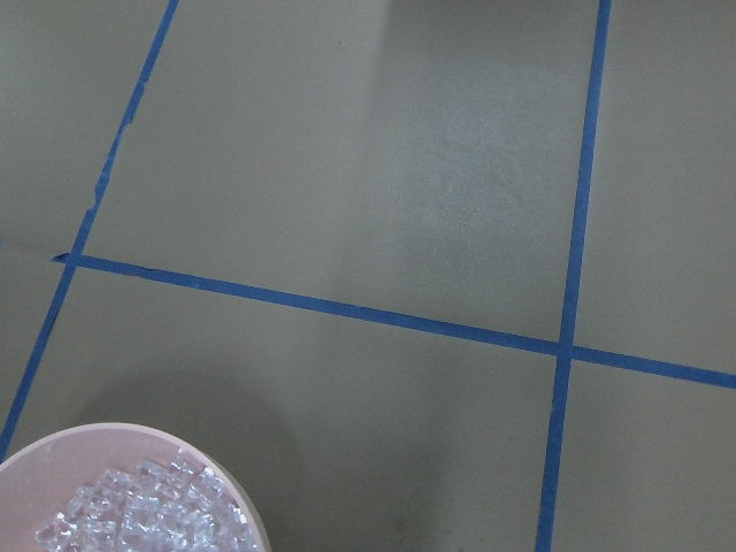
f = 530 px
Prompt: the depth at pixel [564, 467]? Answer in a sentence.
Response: Relative to the camera, pixel [564, 467] sits at a depth of 36.8 centimetres.

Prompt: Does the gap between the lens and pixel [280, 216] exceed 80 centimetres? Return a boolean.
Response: False

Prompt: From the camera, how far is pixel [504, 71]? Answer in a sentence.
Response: The depth of pixel [504, 71] is 46.1 centimetres.

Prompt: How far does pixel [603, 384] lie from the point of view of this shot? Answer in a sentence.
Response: The z-distance from the camera to pixel [603, 384] is 38.1 centimetres.

